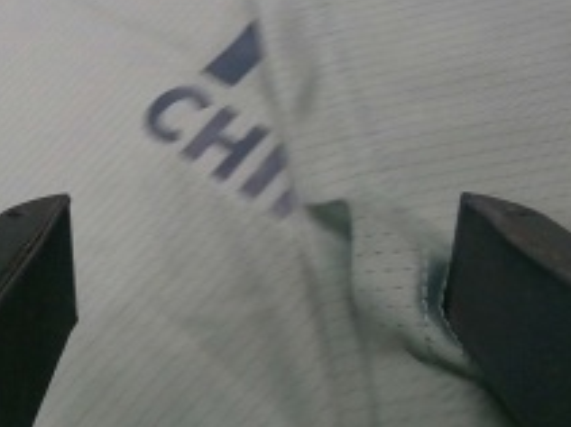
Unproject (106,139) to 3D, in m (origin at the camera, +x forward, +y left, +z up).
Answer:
(0.147, 0.046, 0.019)

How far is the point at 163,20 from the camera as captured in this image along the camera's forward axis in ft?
0.527

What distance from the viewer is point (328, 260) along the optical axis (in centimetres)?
12.2

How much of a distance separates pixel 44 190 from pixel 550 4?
0.418 ft

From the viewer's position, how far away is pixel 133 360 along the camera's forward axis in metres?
0.121

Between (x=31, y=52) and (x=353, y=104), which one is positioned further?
(x=31, y=52)

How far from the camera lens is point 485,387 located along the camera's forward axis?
0.302ft

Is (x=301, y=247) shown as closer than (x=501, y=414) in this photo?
No

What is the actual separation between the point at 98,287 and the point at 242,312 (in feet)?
0.113

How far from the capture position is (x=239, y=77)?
14.7 cm

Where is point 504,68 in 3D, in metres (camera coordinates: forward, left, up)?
(0.133, -0.047, 0.032)

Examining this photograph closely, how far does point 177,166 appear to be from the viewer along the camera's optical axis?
139 millimetres

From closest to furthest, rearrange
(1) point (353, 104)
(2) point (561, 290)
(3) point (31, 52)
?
1. (2) point (561, 290)
2. (1) point (353, 104)
3. (3) point (31, 52)

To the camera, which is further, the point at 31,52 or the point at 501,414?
the point at 31,52

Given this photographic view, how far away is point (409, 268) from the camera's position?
0.334 ft

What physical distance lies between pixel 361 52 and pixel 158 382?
88mm

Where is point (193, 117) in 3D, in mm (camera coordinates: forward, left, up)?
(144, 23, 24)

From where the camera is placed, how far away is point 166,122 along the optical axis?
0.145 metres

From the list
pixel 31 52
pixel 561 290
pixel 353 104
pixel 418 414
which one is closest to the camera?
pixel 561 290

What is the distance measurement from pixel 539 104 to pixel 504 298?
61 mm

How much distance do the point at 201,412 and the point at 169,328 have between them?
0.73 inches

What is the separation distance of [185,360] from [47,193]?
5.9 cm

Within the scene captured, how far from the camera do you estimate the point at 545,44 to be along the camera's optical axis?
0.440 feet
